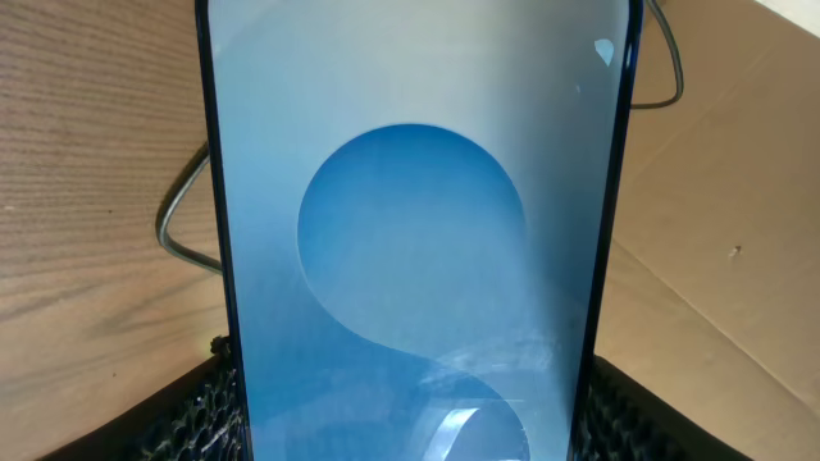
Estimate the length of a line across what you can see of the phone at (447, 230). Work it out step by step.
True span ≈ 7.4 cm
Edges: (219, 230), (610, 230)
Apparent span = 610 - 219 = 391 px
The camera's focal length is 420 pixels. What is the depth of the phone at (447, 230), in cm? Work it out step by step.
Depth = focal length * true span / apparent span = 420 * 7.4 / 391 = 7.9 cm
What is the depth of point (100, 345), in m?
0.254
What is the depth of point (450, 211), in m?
0.078
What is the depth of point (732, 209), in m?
0.686
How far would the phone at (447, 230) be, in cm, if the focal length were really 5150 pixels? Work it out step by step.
Depth = focal length * true span / apparent span = 5150 * 7.4 / 391 = 97.5 cm
